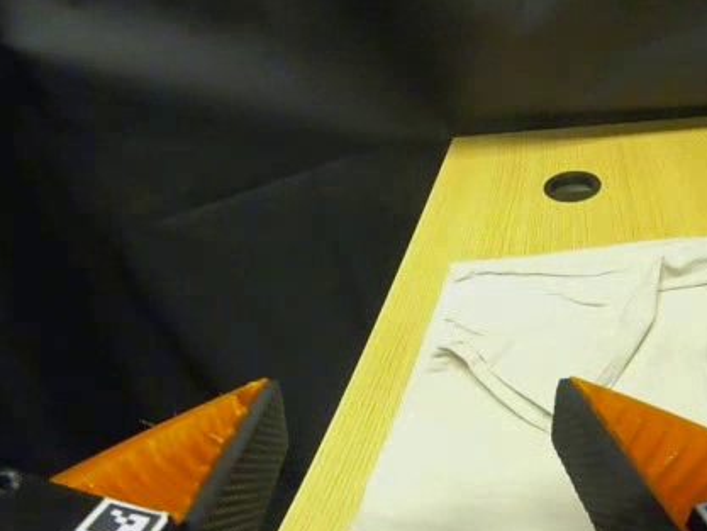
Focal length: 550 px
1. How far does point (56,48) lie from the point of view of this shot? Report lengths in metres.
I'd say 0.482 metres.
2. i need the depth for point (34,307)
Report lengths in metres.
Around 0.537 metres.
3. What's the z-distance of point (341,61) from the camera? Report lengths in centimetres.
Looks like 52.3 centimetres.
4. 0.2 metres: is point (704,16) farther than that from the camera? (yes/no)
Yes
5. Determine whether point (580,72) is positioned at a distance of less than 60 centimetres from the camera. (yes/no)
Yes
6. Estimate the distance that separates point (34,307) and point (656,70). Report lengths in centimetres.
About 72.6 centimetres, straight-line.
